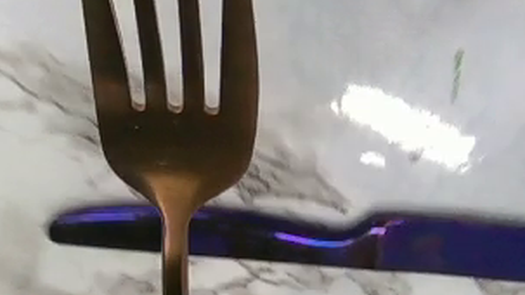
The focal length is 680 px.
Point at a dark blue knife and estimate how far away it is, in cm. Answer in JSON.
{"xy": [390, 242], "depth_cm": 20.4}
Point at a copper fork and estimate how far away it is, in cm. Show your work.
Position in the image: (182, 155)
Edge pixels: (101, 137), (257, 114)
Size in pixels = sqrt((257 - 101)^2 + (137 - 114)^2) = 158 px
Real size ≈ 2.7 cm
Distance = focal length * real size / size in pixels = 680 * 2.7 / 158 = 11.6 cm
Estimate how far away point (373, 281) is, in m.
0.215
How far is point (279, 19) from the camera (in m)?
0.175
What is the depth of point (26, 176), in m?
0.215
